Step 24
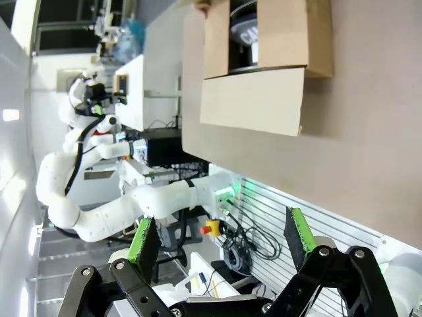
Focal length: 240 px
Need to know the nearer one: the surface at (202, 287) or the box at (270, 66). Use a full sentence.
Between the surface at (202, 287) and the box at (270, 66), the one more in the foreground is the box at (270, 66).
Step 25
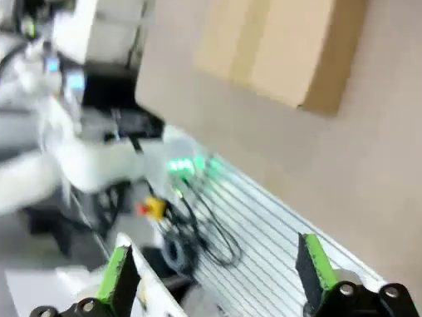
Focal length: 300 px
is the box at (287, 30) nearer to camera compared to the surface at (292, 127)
yes
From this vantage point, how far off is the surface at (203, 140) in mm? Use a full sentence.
The surface at (203, 140) is at a depth of 678 mm.
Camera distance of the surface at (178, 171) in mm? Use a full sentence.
By my estimate, the surface at (178, 171) is 876 mm from the camera.
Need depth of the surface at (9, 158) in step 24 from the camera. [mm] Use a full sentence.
The camera sees the surface at (9, 158) in step 24 at a depth of 2481 mm.
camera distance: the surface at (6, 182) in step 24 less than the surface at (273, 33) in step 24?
no
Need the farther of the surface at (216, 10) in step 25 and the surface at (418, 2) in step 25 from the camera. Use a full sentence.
Of the two, the surface at (216, 10) in step 25 and the surface at (418, 2) in step 25, the farther is the surface at (216, 10) in step 25.
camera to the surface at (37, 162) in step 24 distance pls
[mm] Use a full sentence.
The picture puts the surface at (37, 162) in step 24 at a depth of 3720 mm.
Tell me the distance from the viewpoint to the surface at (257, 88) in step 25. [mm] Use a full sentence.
The surface at (257, 88) in step 25 sits 422 mm from the camera.
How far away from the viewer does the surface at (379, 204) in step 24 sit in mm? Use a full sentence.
The camera is separated from the surface at (379, 204) in step 24 by 367 mm.
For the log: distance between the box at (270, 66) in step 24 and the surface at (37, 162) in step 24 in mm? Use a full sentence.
The real-world distance between the box at (270, 66) in step 24 and the surface at (37, 162) in step 24 is approximately 4811 mm.
